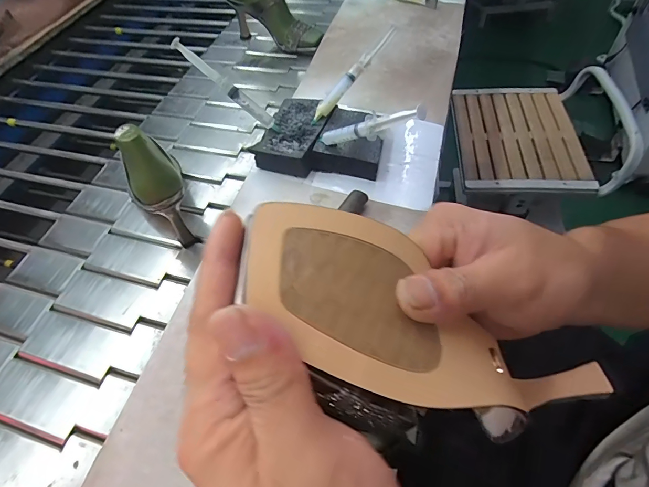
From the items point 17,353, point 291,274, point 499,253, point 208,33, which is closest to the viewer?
point 291,274

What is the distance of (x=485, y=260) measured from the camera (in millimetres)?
186

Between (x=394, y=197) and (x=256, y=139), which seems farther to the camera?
(x=256, y=139)

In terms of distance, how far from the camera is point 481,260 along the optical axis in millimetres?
187

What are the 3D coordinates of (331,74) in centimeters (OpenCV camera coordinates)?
(1.3, -28.9, 63.8)

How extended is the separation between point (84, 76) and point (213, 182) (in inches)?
20.61

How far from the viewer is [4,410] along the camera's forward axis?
1.350 feet

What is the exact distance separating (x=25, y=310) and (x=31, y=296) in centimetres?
2.0

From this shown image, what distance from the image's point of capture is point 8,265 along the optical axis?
0.788 metres

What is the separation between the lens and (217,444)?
0.127m

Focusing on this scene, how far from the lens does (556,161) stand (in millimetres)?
867

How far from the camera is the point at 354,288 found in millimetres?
165

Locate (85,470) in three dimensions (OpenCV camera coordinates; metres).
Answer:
(-0.236, 0.224, 0.369)

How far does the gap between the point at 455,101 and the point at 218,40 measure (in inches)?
24.77

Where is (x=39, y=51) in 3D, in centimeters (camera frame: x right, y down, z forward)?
(-70.9, -47.7, 93.0)

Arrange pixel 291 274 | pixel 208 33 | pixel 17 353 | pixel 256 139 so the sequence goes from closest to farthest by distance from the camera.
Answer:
pixel 291 274 < pixel 17 353 < pixel 256 139 < pixel 208 33

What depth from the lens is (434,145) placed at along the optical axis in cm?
52.4

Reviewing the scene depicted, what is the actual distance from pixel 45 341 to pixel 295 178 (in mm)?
368

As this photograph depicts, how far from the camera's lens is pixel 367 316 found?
0.162m

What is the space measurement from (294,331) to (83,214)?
0.566 metres

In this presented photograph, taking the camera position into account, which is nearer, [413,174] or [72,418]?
[72,418]

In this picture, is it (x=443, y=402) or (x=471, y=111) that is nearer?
(x=443, y=402)

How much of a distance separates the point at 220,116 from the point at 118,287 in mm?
366
